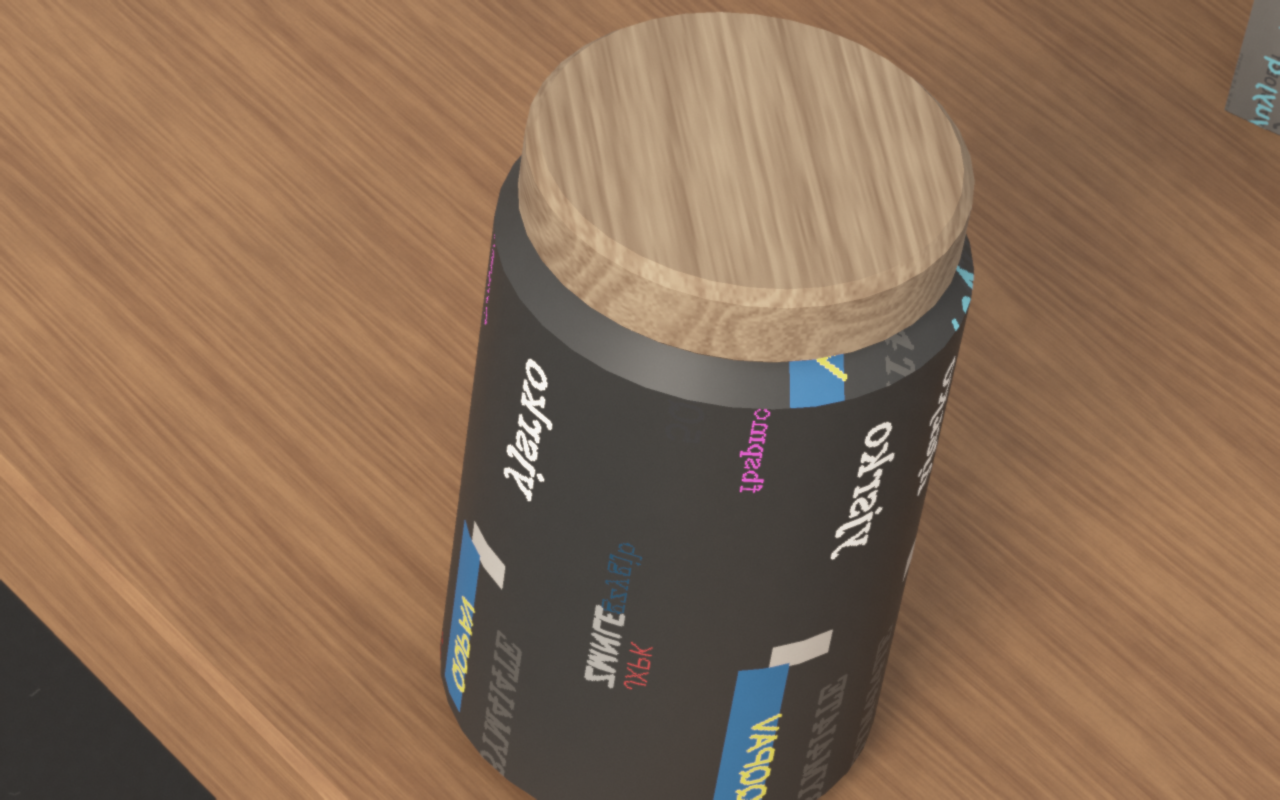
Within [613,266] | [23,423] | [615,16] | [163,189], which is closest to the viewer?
[613,266]

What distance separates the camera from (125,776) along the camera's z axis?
1635 millimetres

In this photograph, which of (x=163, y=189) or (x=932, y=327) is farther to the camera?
(x=163, y=189)

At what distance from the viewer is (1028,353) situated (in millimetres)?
827

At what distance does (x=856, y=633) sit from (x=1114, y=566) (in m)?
0.101

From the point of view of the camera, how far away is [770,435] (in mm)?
654

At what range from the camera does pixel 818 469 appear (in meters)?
0.663

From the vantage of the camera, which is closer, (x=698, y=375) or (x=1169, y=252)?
(x=698, y=375)

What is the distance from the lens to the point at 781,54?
0.682m

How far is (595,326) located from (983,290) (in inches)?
7.84

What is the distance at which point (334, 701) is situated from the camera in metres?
0.739

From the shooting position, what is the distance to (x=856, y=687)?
714mm

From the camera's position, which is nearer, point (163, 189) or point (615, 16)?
point (163, 189)

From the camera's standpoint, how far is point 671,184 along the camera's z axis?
2.150 feet

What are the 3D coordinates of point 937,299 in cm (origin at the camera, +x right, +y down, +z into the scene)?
(4.6, -1.6, 66.2)

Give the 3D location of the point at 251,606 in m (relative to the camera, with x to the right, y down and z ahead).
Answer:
(-0.068, 0.036, 0.753)

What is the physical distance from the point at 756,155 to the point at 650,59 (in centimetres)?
2.7

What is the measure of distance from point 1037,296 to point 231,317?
0.159 m

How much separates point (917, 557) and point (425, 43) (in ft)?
0.547

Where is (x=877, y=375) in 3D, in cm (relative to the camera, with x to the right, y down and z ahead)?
(3.6, -0.4, 65.7)

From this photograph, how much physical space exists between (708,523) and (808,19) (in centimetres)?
25.0

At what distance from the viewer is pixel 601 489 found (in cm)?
66.8

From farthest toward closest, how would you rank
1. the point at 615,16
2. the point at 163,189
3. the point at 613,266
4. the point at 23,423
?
the point at 615,16 > the point at 163,189 > the point at 23,423 > the point at 613,266
